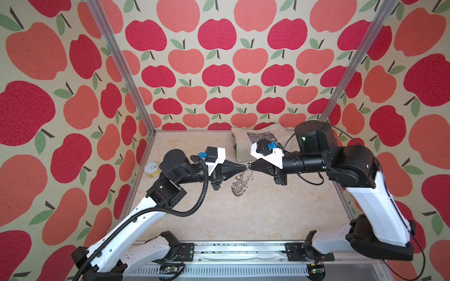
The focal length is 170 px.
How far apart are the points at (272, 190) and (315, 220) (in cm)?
24.0
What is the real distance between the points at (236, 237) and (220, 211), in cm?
14.4
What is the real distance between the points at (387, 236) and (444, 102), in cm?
47.9
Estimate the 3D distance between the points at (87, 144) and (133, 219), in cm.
46.5
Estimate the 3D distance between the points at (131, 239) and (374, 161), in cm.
57.9
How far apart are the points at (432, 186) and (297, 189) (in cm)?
48.5
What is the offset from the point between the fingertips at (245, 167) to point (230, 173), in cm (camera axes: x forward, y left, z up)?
1.0, 4.3, -2.0
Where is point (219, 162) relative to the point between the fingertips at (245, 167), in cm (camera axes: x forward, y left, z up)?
-7.2, 7.4, 2.1
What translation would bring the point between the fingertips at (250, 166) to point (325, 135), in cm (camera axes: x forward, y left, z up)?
-17.8, -12.4, 8.2
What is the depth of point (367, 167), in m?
0.333
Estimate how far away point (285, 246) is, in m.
0.768
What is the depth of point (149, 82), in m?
1.007
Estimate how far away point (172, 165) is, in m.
0.424
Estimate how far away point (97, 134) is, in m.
0.748
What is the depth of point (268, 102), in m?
1.121
